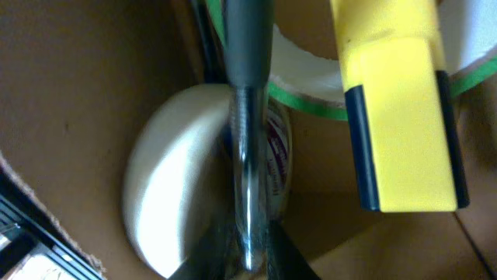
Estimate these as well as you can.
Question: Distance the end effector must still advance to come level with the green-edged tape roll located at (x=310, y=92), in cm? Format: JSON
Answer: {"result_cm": 1.4}

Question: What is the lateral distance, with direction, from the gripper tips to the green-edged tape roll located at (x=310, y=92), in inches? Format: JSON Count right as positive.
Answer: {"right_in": 0.9}

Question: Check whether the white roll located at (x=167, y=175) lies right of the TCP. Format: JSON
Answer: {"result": false}

